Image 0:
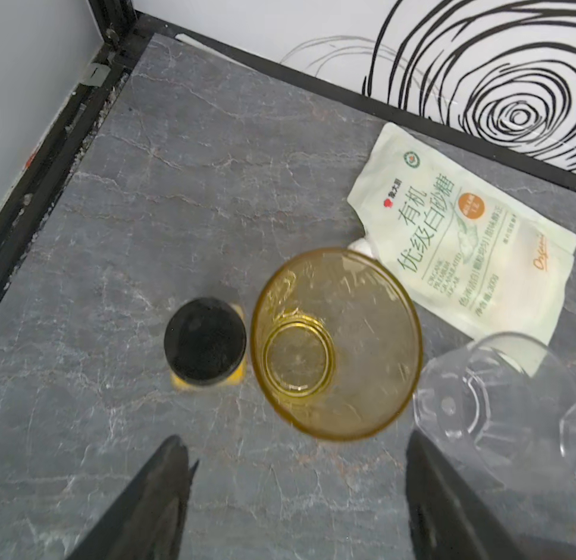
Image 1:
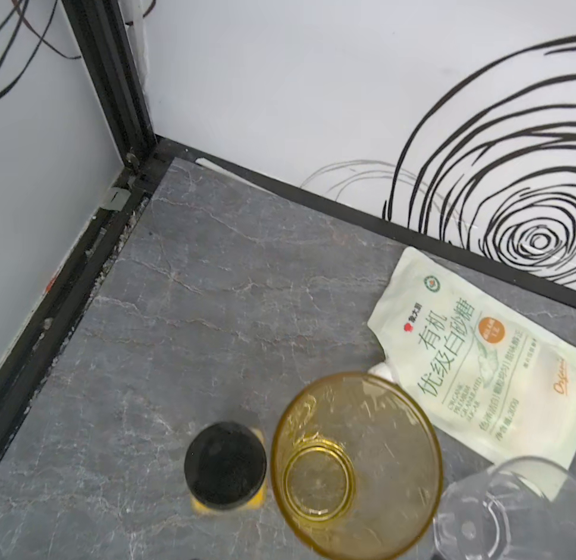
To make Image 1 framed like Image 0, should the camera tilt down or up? down
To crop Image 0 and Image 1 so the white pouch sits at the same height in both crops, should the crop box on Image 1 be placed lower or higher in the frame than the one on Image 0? lower
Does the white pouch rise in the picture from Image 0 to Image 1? no
